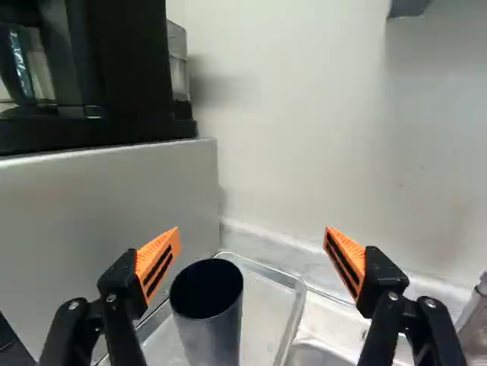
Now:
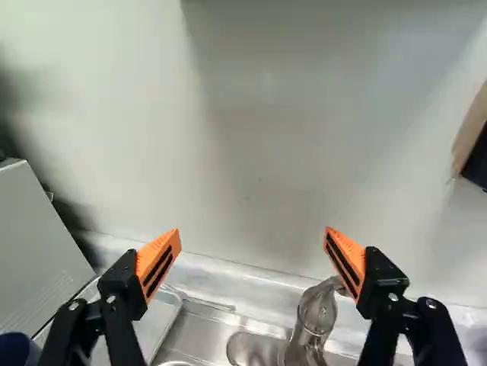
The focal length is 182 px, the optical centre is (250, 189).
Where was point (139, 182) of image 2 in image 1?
[286, 167]
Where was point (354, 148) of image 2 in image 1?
out of view
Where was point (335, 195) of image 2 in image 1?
out of view
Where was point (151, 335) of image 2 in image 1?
[278, 308]
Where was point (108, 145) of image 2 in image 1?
[271, 135]
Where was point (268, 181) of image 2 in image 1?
[427, 168]
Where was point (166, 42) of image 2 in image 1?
[360, 55]
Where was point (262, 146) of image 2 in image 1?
[429, 135]
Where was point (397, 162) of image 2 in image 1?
out of view
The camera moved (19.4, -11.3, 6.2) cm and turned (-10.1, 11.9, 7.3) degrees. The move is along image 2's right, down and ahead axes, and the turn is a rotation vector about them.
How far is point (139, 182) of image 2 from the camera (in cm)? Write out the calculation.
Same point in image 1: (286, 167)
Lens distortion: small
With the camera's turn undone = (286, 167) rotated by (10.1, -11.9, -7.3) degrees = (243, 132)
Shift in x = 243 − 139 = 104 px
Pixels from centre = 243 − 250 = -7 px
Depth = (focal length × move right − pixels from centre × move ahead) / shift = (182 × 19.4 − (-7) × 6.2) / 104 = (3530.8 − (-43.4)) / 104 = 3574.2 / 104 = 34.4 cm
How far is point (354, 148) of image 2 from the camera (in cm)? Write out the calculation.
Same point in image 1: out of view, so can't triangulate
Estimated depth ≈ 23.1 cm
